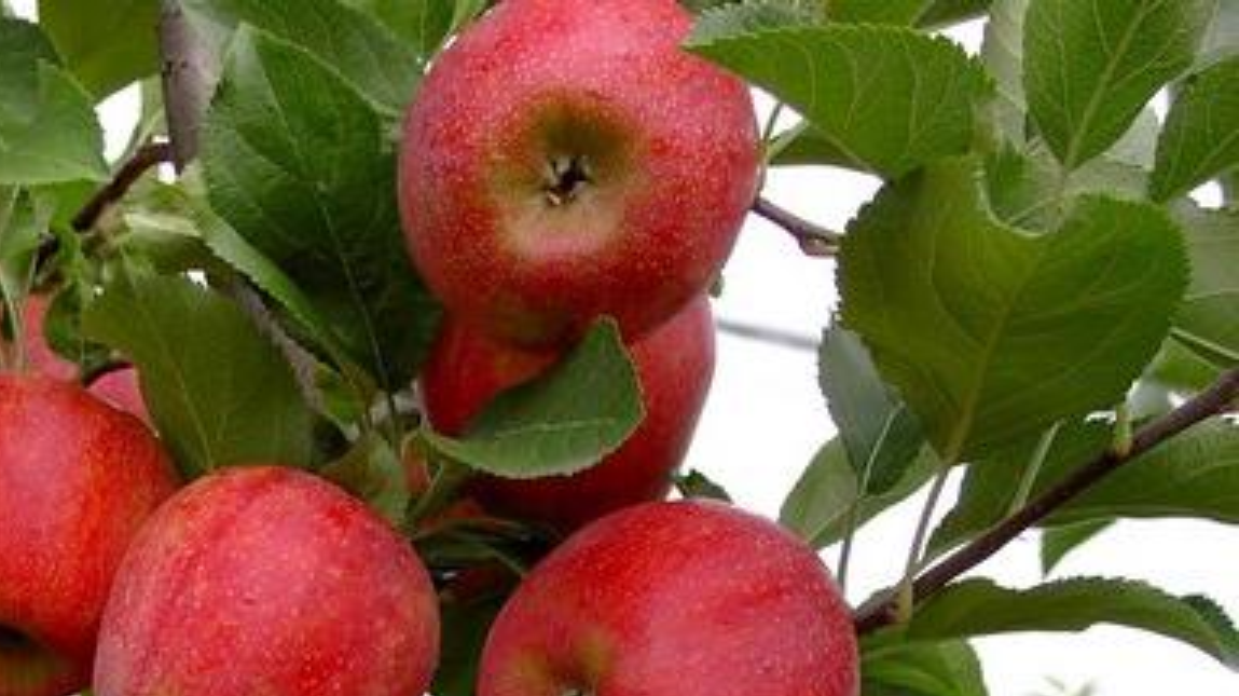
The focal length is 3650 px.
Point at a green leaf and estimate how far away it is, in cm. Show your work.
Position in the image: (1007, 305)
Edges: (842, 296), (1169, 315)
Size in the image = sqrt((1169 - 842)^2 + (315 - 296)^2) = 328 px
True size ≈ 6.2 cm
Distance = focal length * true size / size in the image = 3650 * 6.2 / 328 = 69.0 cm
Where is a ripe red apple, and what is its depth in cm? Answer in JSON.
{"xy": [671, 687], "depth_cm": 71.0}
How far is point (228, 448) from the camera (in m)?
0.773
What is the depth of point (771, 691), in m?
0.708
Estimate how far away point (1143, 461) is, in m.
0.736
